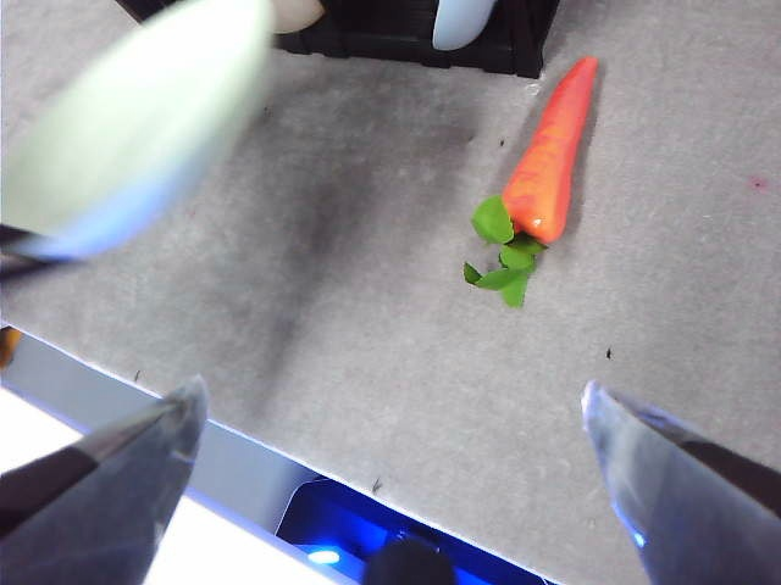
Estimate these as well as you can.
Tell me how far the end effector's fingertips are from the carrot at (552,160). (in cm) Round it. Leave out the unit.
25
